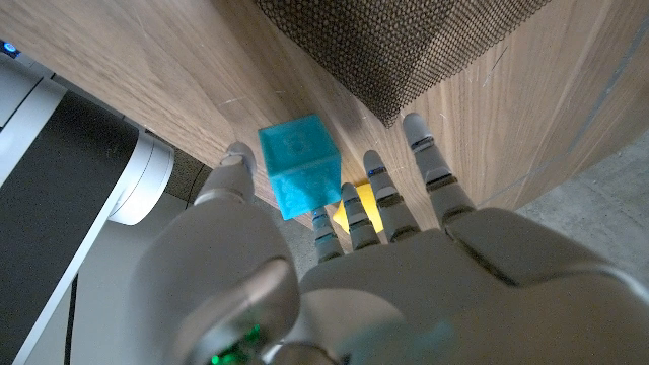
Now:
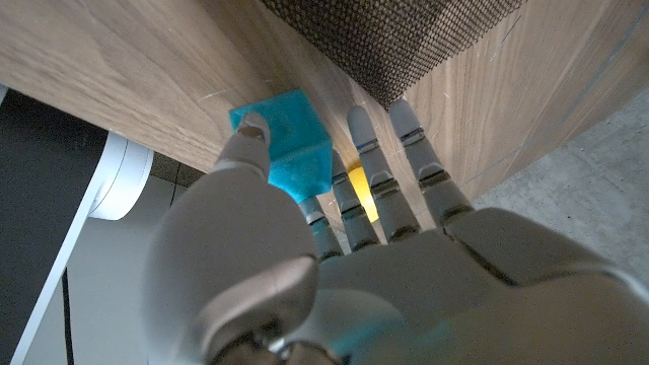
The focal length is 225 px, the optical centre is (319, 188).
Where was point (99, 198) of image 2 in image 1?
[121, 201]
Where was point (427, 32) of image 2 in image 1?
[419, 57]
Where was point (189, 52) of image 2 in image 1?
[215, 63]
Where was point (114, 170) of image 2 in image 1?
[137, 176]
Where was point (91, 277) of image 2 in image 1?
[99, 288]
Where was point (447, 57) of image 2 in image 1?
[440, 80]
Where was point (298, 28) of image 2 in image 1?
[305, 48]
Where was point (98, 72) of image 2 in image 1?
[143, 76]
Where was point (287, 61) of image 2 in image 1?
[295, 76]
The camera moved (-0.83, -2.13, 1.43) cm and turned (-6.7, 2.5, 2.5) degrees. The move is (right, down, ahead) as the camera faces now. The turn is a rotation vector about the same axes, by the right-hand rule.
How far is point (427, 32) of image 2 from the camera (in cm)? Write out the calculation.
Match in image 1: (419, 57)
Lens distortion: small, but non-square pixels can throw off triangulation
Depth by eye ≈ 17.2 cm
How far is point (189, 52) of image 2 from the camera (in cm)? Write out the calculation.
Match in image 1: (215, 63)
Lens distortion: small, but non-square pixels can throw off triangulation
Depth by eye ≈ 12.0 cm
